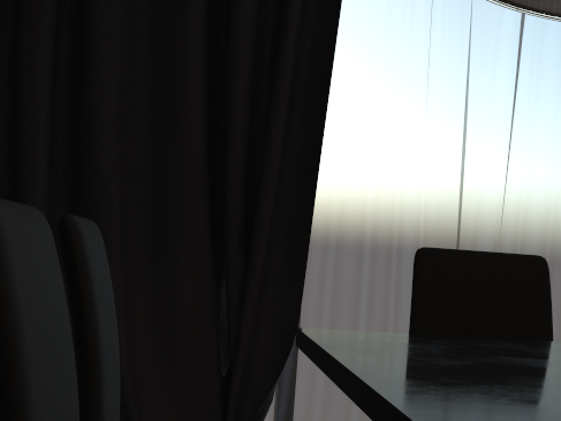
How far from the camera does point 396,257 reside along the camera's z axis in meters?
4.26

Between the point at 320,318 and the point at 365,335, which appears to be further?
the point at 320,318

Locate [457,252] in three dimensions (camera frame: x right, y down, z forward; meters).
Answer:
(0.47, 0.11, 2.64)

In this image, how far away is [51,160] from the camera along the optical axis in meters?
3.84

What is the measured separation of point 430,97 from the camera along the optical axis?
430cm

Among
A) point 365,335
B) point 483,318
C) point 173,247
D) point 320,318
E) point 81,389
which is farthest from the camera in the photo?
point 320,318

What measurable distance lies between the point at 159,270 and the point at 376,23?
1.34 metres

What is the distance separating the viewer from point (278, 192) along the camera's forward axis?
4030mm

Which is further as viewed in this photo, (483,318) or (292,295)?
(292,295)

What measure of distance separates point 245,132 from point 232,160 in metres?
0.13

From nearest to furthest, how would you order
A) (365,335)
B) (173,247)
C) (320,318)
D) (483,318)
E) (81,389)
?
(81,389) < (365,335) < (483,318) < (173,247) < (320,318)

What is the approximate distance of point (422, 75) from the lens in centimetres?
423

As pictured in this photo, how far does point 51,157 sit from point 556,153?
6.90ft

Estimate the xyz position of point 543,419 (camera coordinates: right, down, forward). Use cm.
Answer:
(30, 24, 113)

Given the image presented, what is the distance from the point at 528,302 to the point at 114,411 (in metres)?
1.26

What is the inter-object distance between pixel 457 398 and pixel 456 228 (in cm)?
307

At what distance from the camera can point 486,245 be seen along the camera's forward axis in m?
4.29

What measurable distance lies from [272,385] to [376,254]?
716 millimetres

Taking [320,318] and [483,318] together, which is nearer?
[483,318]

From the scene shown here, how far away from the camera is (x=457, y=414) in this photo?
3.71 ft

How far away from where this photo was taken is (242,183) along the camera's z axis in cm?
396

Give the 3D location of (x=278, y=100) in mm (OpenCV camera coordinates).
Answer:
(-5, -421, 3943)

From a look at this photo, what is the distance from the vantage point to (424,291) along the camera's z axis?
2.59 meters
